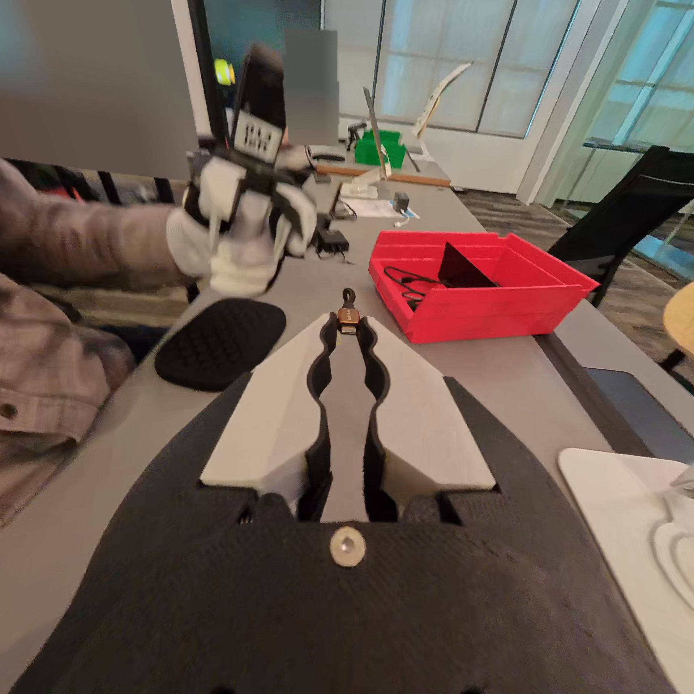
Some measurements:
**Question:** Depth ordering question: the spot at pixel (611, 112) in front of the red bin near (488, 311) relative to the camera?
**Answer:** Nope

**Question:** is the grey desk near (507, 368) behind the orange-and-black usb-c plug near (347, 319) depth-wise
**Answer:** Yep

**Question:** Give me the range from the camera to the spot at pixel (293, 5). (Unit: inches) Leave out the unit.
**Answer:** 99.7

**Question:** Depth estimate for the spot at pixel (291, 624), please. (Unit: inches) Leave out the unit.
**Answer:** 1.6

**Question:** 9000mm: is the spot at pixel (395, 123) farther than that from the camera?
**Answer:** Nope

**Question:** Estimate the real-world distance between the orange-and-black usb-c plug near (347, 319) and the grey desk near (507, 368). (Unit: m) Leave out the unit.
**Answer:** 0.372

